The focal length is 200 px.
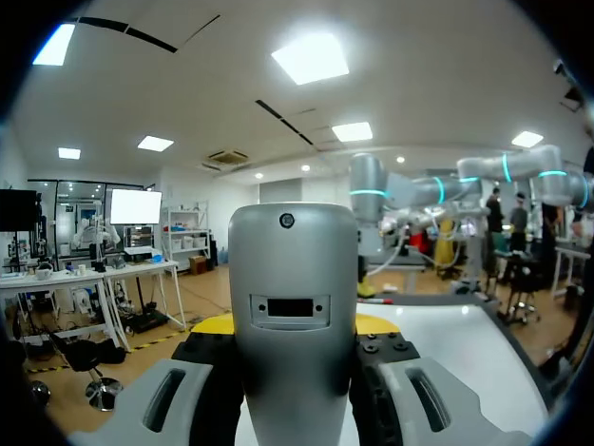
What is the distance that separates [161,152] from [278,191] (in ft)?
11.525

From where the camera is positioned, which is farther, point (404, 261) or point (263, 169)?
point (263, 169)

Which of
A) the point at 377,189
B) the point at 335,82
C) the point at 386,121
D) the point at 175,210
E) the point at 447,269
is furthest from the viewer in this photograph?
the point at 175,210

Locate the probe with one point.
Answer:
(293, 318)

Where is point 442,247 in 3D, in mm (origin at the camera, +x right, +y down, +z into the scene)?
(2627, 428, 2935)

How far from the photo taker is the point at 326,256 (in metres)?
0.068

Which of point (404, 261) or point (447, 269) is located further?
point (447, 269)

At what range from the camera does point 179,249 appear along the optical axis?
154.73 inches

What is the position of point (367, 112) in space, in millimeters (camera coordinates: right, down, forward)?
(1000, -1592, 2458)

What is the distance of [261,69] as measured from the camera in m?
1.601

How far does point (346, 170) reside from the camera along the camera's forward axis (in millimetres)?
4979

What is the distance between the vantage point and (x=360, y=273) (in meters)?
0.589

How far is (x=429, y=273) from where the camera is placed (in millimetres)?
3435

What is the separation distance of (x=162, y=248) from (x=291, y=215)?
499.9 cm

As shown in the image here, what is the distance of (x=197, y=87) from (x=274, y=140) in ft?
6.225

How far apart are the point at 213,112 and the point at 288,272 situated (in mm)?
2938

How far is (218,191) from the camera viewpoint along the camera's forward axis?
5234 mm

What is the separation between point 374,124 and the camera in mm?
2767
